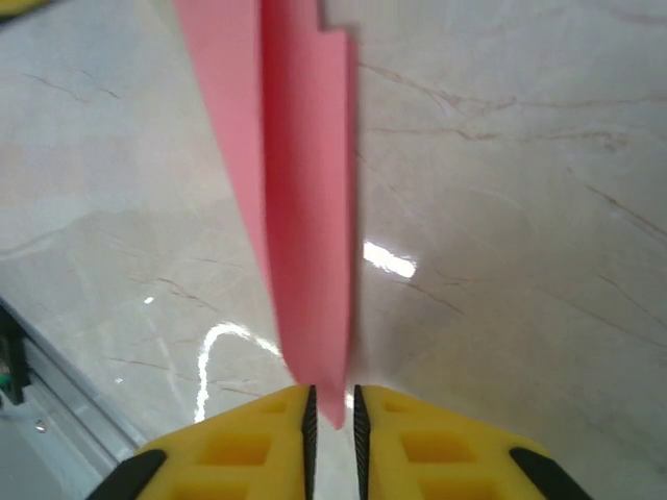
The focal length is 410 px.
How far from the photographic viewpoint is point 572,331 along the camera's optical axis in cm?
7.5

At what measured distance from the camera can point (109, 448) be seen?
232 mm

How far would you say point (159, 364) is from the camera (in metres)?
0.171

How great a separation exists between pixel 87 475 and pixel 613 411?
30.3 centimetres

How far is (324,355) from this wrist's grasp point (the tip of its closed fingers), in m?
0.020

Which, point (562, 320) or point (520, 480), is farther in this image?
point (562, 320)

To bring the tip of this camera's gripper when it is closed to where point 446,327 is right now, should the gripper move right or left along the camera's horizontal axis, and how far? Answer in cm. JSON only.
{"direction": "right", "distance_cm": 2.4}

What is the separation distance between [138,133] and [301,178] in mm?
73

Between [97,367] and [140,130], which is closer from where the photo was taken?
[140,130]

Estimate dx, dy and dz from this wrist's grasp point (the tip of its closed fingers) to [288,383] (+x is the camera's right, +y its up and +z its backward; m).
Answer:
(-0.014, -0.006, -0.033)

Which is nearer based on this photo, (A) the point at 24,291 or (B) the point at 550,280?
(B) the point at 550,280

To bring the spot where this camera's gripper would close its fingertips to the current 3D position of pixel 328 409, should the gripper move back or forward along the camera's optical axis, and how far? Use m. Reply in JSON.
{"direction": "forward", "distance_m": 0.022}

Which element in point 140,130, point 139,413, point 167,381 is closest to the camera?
point 140,130

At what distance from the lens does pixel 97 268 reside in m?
0.182

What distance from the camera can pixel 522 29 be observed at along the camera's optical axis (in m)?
0.068

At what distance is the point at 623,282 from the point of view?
0.225 feet

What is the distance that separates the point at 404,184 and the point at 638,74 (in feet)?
0.138

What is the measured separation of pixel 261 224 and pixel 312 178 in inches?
0.93

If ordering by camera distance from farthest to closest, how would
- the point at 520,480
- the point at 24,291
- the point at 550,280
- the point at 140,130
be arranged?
the point at 24,291, the point at 140,130, the point at 550,280, the point at 520,480

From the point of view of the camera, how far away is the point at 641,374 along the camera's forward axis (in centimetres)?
7.0

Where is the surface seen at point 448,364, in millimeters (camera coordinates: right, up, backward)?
(27, -25, -92)

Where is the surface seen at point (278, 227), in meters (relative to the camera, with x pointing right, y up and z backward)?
(-0.013, 0.006, -0.110)

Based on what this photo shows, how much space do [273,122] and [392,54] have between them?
34 millimetres

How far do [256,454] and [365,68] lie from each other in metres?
0.078

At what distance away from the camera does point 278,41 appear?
0.311 ft

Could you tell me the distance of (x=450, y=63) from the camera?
76 millimetres

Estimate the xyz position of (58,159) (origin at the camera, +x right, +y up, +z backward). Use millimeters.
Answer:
(-118, 40, -178)
